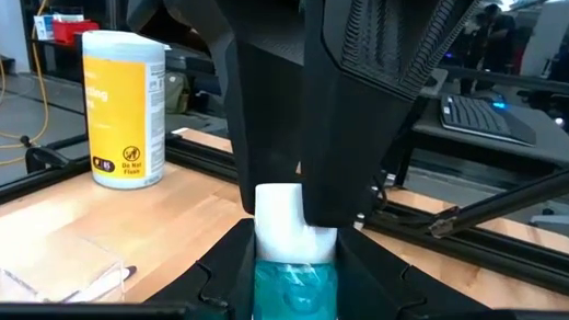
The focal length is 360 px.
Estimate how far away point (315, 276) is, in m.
0.091
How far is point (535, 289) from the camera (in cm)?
42.9
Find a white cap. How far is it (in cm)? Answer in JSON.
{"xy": [293, 242], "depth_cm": 9.3}
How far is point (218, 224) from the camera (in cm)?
48.0
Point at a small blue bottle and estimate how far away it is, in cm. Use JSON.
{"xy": [295, 272], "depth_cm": 9.1}
